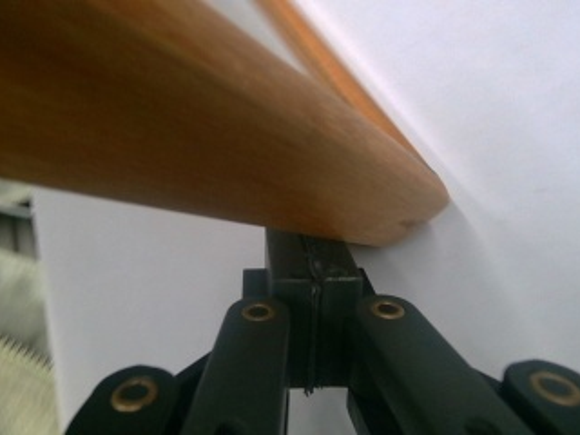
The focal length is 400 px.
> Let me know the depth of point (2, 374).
13 cm
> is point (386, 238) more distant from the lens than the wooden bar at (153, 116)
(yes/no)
yes
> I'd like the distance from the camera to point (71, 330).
13 cm
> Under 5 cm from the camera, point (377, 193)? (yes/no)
no
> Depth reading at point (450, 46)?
14 cm
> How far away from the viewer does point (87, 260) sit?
13 cm
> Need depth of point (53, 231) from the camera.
14 cm
